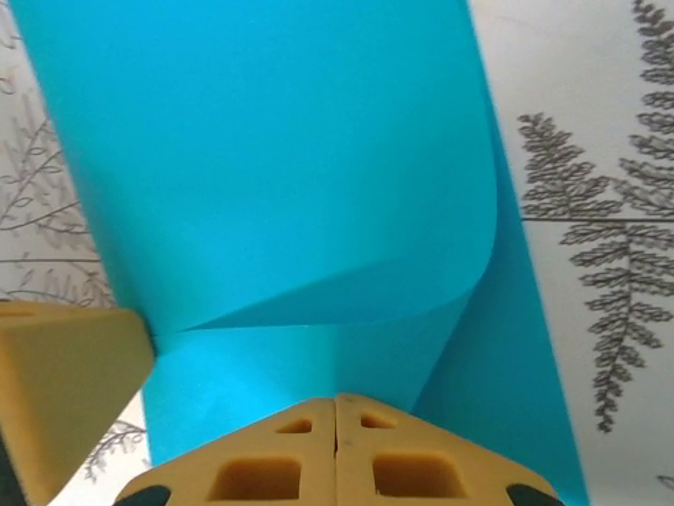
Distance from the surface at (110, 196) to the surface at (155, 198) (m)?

Roughly 0.015 m.

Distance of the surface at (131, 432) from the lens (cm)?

Around 14.4 cm.

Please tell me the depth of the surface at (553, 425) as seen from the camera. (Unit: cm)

8.7 cm from the camera.

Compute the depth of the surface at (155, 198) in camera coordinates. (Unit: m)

It's 0.116 m away.

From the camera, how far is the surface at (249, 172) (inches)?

4.0 in from the camera.

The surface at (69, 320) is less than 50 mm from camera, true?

No.

